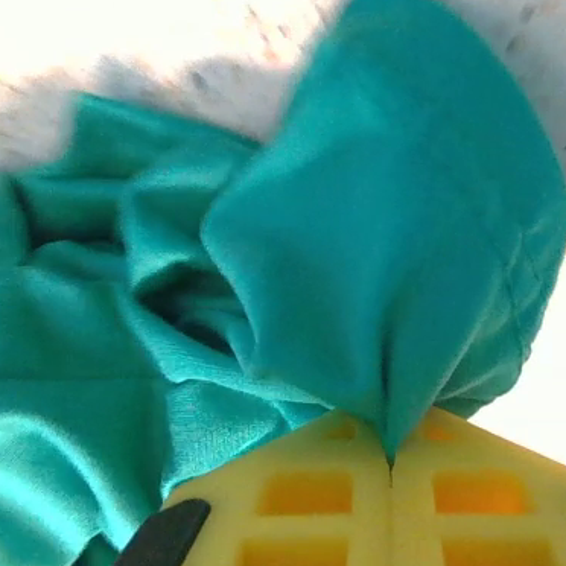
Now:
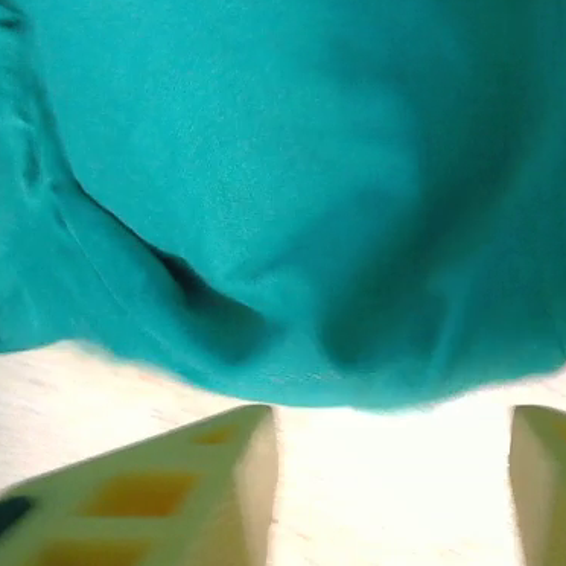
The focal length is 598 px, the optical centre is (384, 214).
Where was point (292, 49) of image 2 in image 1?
out of view
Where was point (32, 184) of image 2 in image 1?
out of view
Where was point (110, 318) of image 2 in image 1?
out of view
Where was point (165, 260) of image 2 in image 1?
out of view
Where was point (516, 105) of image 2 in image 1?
out of view
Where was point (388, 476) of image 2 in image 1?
out of view
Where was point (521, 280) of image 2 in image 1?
out of view
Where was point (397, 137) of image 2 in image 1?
out of view
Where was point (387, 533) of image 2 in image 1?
out of view
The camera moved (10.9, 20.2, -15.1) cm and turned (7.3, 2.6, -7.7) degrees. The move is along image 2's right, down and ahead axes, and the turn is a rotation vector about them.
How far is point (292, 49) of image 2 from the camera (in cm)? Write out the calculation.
Same point in image 1: out of view, so can't triangulate
Depth by eye ≈ 22.8 cm
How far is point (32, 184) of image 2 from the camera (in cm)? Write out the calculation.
Same point in image 1: out of view, so can't triangulate
Depth by eye ≈ 29.8 cm
